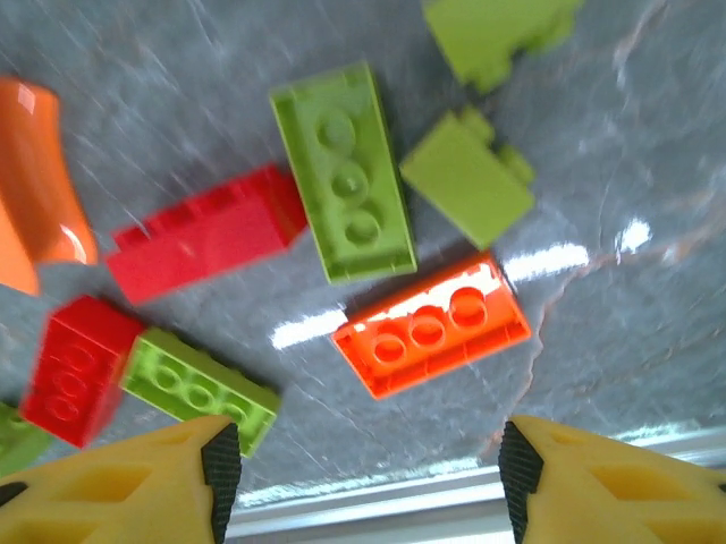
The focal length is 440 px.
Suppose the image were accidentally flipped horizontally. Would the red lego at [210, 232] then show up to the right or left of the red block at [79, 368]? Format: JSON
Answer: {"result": "left"}
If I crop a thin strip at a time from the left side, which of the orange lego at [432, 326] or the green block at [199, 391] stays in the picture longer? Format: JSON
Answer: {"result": "the orange lego"}
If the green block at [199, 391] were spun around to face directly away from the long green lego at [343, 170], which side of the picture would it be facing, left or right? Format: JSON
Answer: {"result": "left"}
